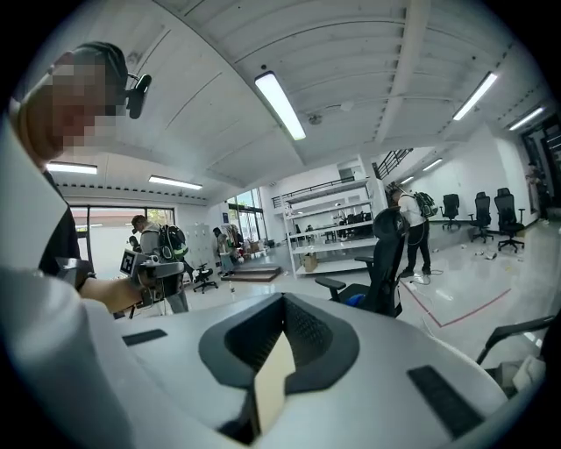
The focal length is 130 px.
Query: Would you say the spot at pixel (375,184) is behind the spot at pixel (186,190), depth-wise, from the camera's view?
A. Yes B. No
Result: B. No
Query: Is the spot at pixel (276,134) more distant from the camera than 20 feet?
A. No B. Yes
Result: A. No
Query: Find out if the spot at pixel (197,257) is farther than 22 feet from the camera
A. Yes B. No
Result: B. No
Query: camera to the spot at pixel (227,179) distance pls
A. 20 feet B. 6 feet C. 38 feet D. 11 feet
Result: D. 11 feet
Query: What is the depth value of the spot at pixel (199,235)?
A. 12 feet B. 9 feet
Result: A. 12 feet
